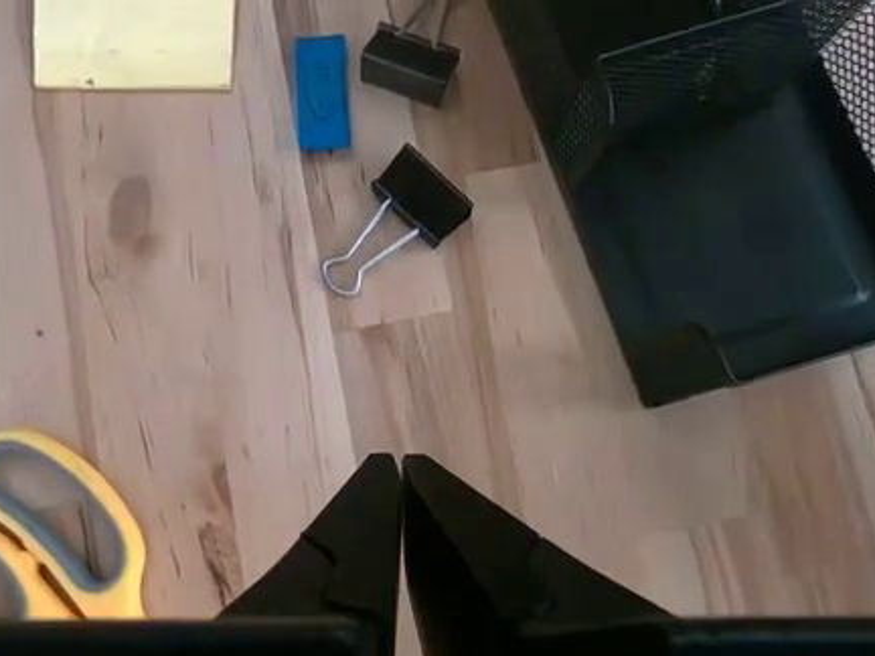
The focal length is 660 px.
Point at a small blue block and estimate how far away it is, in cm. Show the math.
Position in the image: (323, 92)
Edges: (297, 94), (347, 92)
Size in the image = sqrt((347 - 297)**2 + (94 - 92)**2) = 50 px
Physical size ~ 1.9 cm
Distance = focal length * physical size / size in the image = 660 * 1.9 / 50 = 25.1 cm
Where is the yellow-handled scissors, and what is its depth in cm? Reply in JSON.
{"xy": [31, 537], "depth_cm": 21.8}
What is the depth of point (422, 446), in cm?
22.4
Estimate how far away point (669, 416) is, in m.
0.22
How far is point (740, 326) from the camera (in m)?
0.23
